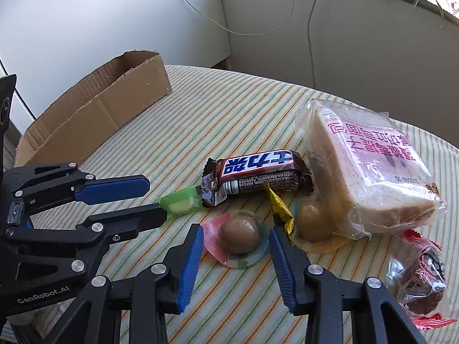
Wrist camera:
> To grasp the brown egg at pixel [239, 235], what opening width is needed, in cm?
2.7
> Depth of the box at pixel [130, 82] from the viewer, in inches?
8.3
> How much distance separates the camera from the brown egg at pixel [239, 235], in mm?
123
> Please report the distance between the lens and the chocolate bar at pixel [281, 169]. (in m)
0.141
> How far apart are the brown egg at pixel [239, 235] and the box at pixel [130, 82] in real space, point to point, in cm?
22.2
